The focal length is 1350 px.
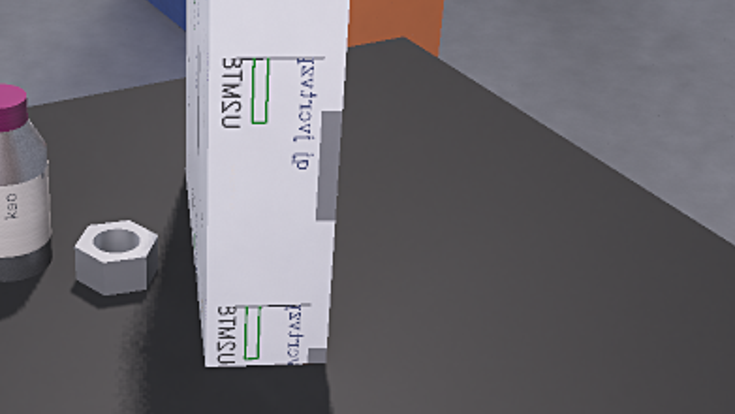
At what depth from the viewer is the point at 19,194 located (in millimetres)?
672

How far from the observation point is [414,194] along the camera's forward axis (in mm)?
806

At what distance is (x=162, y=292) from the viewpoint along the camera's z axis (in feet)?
2.281

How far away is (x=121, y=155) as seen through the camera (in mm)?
825

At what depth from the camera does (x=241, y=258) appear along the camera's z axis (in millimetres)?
614

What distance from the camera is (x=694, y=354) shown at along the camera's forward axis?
2.237 feet

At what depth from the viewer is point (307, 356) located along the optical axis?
64.7 centimetres

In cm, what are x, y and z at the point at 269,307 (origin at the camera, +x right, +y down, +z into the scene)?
(-4.6, 4.7, 63.0)

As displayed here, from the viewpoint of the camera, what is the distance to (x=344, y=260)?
736mm

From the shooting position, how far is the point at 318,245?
2.026 ft
